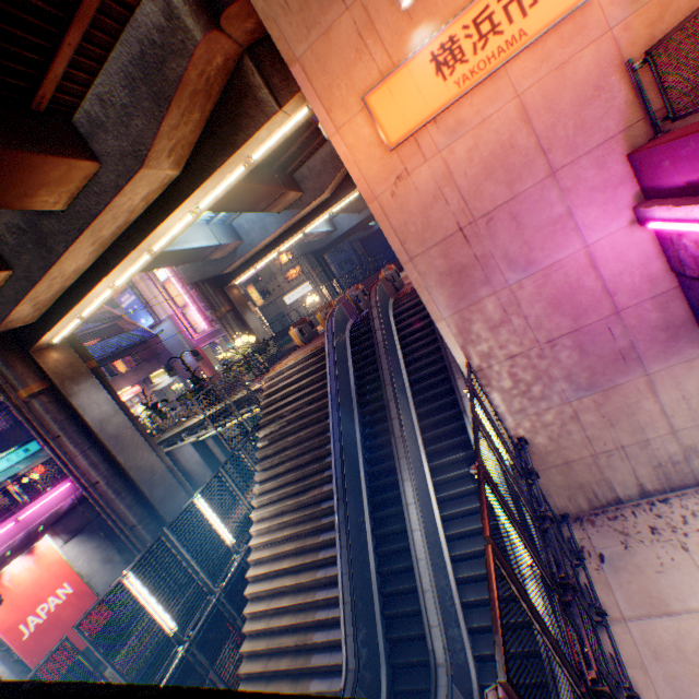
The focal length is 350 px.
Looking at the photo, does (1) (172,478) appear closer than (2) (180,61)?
No

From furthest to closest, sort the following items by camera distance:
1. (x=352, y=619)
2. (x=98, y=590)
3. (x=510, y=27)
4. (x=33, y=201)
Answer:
(x=98, y=590) → (x=33, y=201) → (x=352, y=619) → (x=510, y=27)

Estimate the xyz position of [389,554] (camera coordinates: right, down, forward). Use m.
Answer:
(1.02, 5.26, 8.98)

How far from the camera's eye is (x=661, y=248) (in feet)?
21.0

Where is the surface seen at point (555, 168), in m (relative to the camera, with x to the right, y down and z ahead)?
(3.79, -3.33, 6.43)

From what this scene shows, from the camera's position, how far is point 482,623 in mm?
7070

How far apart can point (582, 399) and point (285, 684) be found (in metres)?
9.70

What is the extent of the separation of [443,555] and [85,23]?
13.9m

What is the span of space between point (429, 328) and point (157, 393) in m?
34.6

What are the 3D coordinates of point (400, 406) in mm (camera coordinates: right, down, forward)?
(1408, 1589, 9688)

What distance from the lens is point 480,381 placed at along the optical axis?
8.20m

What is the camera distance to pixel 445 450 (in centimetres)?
951

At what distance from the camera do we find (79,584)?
1427 cm

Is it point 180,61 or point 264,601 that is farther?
point 264,601

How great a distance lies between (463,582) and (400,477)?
99.5 inches

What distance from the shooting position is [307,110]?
9469 millimetres

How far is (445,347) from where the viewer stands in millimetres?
9922

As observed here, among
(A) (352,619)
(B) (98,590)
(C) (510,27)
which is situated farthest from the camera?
(B) (98,590)

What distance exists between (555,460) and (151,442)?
17617mm

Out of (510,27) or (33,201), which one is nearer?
(510,27)

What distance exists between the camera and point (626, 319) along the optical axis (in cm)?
698

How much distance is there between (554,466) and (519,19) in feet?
29.5

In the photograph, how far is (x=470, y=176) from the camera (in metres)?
6.82
